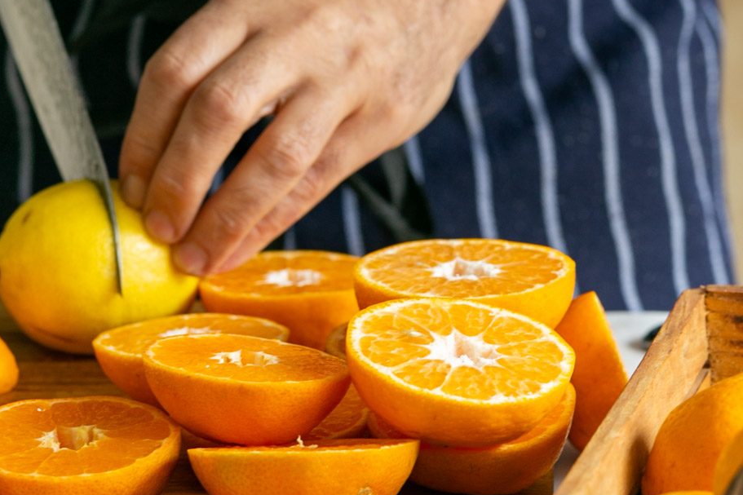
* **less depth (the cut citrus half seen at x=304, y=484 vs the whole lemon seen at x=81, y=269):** the cut citrus half
